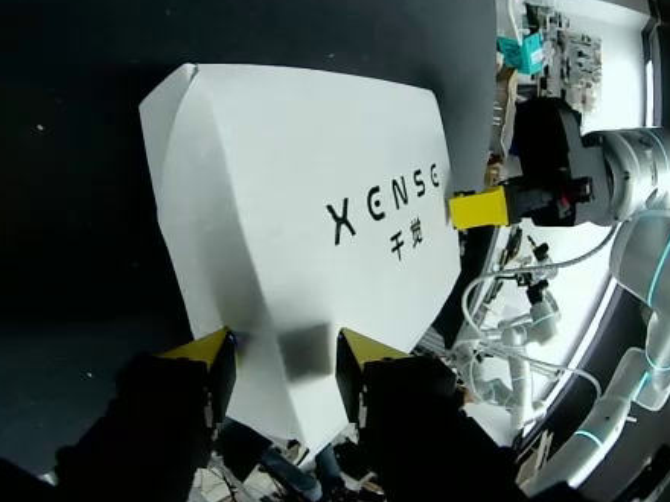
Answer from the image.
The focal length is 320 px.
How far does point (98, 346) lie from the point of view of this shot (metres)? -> Around 0.114 m.
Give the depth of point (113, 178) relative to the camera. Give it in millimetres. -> 99 mm, roughly.
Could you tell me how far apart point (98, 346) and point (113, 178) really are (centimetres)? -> 7.8 cm
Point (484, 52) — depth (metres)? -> Looks like 0.449 m.
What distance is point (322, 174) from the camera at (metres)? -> Somewhere near 0.106 m.
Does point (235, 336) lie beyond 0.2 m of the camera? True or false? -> False.
